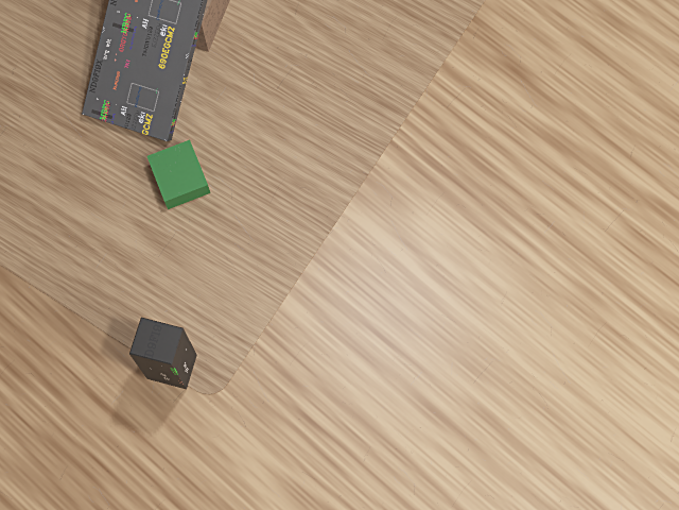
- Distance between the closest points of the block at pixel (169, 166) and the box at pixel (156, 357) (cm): 10.7
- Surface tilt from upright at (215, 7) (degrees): 0
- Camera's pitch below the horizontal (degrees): 72
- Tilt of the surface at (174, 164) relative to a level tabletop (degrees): 0
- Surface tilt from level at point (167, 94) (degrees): 30
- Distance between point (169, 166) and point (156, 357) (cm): 17.7
